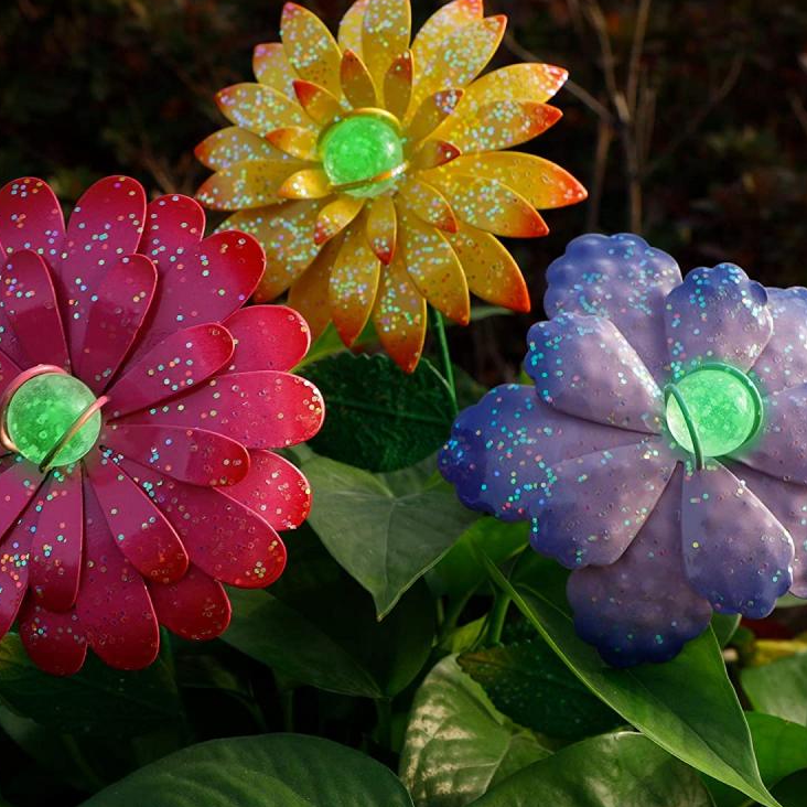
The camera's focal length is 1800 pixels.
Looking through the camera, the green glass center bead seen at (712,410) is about 47 cm away.
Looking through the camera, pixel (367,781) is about 47 cm away.
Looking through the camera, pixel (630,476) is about 46 cm away.
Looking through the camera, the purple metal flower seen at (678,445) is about 47 cm away.
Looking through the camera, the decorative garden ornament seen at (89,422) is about 46 cm away.
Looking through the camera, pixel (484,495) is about 47 cm away.
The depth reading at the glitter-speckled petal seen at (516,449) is 47 cm.
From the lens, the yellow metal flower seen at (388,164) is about 50 cm away.
